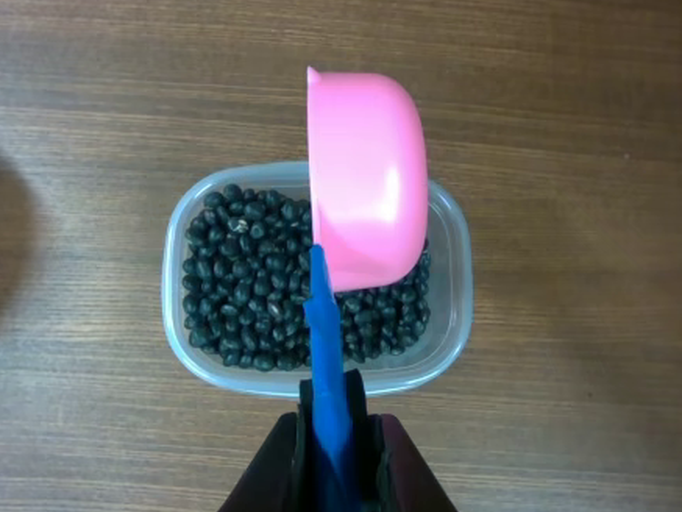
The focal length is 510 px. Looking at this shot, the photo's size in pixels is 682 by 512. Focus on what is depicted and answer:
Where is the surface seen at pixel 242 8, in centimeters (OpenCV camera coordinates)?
(-6.9, -17.4, 35.4)

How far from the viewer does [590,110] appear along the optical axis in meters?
0.365

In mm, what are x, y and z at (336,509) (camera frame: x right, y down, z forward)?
(-1, 38, 76)

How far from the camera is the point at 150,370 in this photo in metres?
0.320

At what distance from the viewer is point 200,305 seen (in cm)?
25.8

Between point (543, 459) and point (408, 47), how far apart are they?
0.297 meters

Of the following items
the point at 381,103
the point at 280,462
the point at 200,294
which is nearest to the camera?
the point at 280,462

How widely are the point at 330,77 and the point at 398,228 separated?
0.161 feet

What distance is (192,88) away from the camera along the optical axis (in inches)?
13.54

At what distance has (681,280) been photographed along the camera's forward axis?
35.4 centimetres

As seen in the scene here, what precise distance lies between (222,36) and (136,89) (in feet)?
0.228

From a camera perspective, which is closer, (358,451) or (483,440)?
(358,451)

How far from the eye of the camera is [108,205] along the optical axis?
330 millimetres

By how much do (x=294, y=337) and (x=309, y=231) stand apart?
6.0cm

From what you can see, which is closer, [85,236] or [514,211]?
[85,236]

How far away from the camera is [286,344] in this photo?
10.71 inches

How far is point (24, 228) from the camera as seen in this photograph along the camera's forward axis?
324 mm

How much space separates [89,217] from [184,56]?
127 millimetres

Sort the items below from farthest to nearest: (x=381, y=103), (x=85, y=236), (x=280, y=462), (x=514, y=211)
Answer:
(x=514, y=211), (x=85, y=236), (x=381, y=103), (x=280, y=462)

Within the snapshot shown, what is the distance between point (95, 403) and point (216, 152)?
17.8 centimetres

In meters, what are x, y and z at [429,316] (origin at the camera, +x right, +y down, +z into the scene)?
(0.053, 0.036, 0.303)

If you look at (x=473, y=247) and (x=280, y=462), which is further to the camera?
(x=473, y=247)

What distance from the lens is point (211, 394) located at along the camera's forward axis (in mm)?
321
